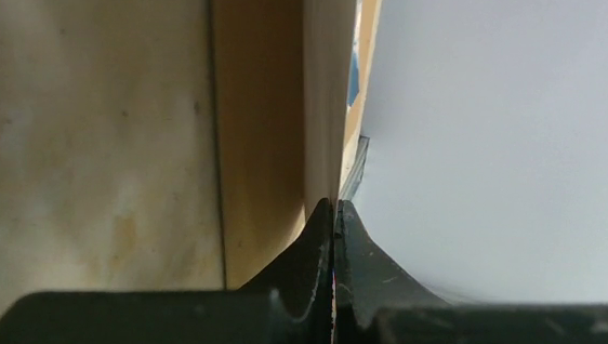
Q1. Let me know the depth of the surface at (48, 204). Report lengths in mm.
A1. 131 mm

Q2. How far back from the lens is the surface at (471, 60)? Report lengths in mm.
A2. 581 mm

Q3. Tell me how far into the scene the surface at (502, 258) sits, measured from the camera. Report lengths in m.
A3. 0.763 m

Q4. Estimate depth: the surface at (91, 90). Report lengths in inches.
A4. 5.2 in

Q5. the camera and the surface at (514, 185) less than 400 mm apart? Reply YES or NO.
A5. NO

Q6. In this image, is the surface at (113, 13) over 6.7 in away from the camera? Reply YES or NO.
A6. NO

